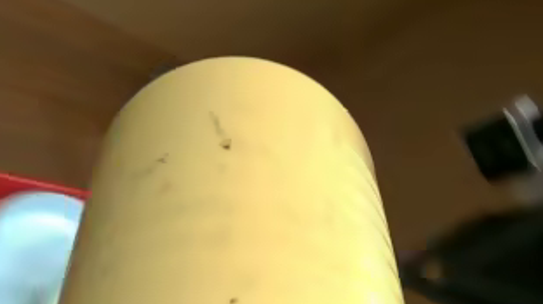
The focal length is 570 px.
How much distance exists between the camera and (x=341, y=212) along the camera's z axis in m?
0.10

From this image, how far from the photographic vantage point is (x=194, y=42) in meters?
0.79

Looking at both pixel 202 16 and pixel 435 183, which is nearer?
pixel 202 16

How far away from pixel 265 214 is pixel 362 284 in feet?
0.06

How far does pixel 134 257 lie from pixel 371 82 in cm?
96.7

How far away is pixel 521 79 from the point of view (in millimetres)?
908

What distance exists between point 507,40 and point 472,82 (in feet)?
0.26

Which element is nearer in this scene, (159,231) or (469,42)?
(159,231)

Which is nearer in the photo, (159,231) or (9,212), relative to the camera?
(159,231)

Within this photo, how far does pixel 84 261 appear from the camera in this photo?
9.1 centimetres

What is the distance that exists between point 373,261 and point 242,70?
0.155 feet

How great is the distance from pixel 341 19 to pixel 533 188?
2.028ft

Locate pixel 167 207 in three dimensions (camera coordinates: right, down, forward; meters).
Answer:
(-0.017, 0.009, 0.089)

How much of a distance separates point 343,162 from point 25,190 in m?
0.35

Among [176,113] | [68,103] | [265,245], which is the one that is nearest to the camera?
[265,245]

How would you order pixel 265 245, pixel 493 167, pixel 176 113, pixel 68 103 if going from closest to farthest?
pixel 265 245 < pixel 176 113 < pixel 493 167 < pixel 68 103

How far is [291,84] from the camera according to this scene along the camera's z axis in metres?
0.12

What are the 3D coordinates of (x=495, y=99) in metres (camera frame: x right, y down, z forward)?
(0.350, -0.080, 0.922)

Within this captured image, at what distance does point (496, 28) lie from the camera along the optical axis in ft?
3.07

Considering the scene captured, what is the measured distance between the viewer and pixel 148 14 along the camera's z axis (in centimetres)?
69.3

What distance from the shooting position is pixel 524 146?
33.0cm

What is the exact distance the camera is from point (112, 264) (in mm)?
85

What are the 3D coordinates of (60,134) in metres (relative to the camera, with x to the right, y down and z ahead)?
(-0.188, -0.015, 0.492)
